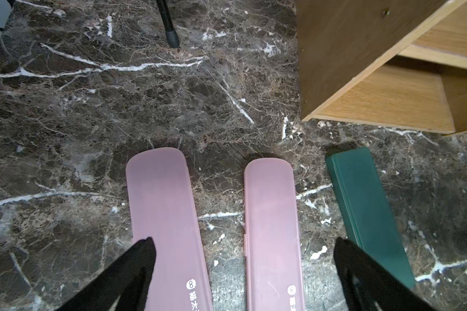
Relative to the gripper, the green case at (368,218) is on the right.
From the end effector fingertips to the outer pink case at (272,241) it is 16 cm.
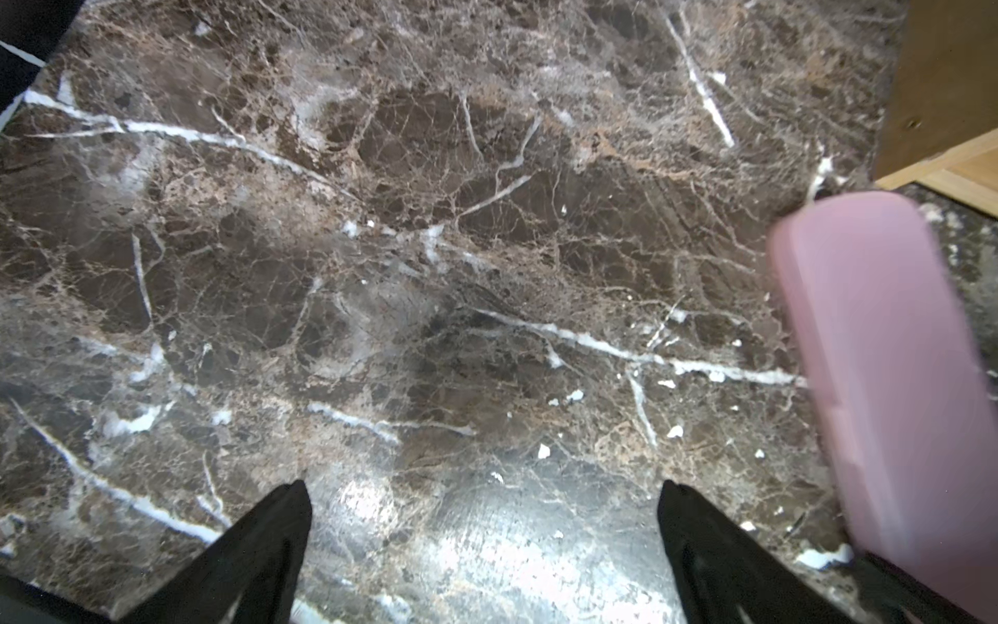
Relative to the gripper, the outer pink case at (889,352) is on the right.
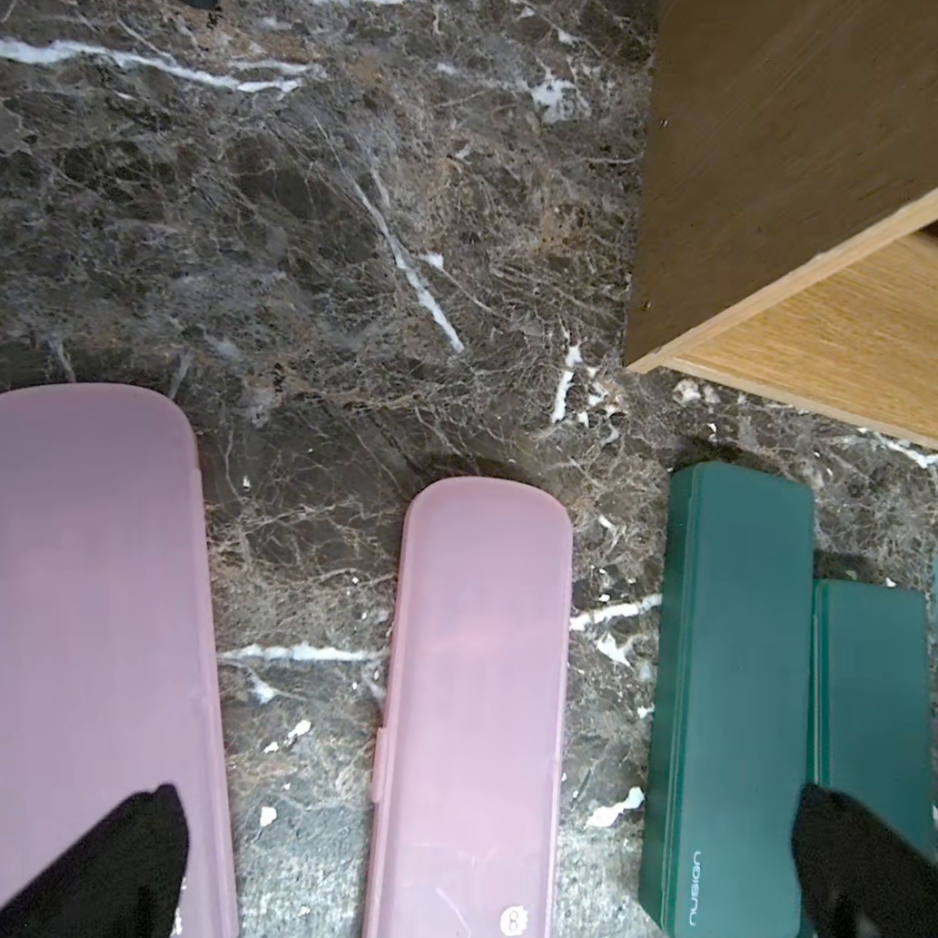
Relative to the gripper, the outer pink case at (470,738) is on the left.
